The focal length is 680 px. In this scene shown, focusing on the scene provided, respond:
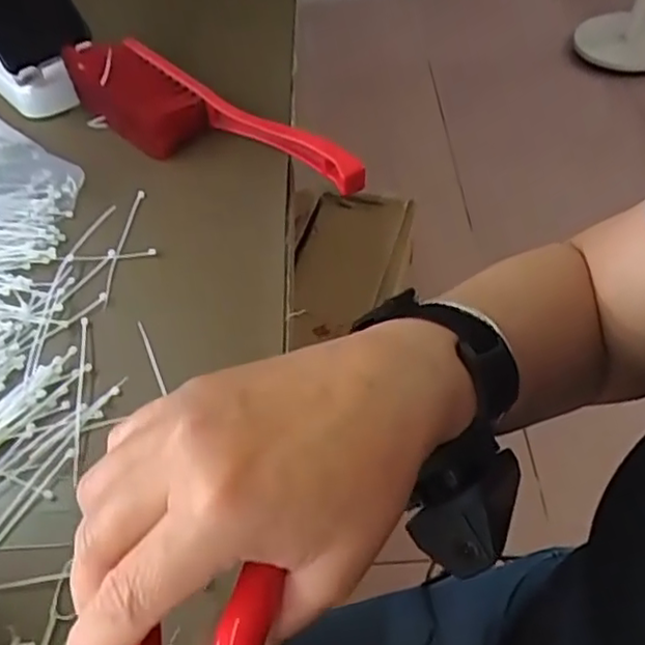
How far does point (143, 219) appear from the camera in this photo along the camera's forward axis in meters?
0.542

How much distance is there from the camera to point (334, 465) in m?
0.198

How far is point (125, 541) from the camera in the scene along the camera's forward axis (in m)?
0.195

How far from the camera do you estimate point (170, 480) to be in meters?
0.193

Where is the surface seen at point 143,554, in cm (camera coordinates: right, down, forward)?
(-5.0, 6.4, 18.8)

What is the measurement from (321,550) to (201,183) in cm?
41.7

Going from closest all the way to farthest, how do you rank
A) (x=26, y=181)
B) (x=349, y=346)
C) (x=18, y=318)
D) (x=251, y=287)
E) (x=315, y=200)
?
(x=349, y=346) → (x=18, y=318) → (x=26, y=181) → (x=251, y=287) → (x=315, y=200)

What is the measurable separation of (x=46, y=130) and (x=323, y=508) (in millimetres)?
500

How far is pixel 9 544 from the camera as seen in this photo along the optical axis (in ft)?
1.129

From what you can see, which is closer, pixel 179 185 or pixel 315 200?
pixel 179 185

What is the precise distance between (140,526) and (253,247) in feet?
1.414

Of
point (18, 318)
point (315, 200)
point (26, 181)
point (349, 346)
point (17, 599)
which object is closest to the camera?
point (349, 346)

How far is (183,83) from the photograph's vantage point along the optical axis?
21.94 inches

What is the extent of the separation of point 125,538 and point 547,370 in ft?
0.699

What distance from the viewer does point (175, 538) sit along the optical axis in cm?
18.6

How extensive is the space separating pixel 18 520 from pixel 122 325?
0.138 m

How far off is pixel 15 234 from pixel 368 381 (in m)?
0.374

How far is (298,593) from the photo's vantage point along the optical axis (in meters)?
0.203

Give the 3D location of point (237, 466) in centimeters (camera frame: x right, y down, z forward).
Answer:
(-2.4, 4.0, 18.8)

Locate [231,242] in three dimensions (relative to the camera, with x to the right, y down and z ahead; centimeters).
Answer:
(-7.9, -7.0, 59.3)

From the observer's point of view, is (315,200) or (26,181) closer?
(26,181)

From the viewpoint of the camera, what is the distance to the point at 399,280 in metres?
1.106
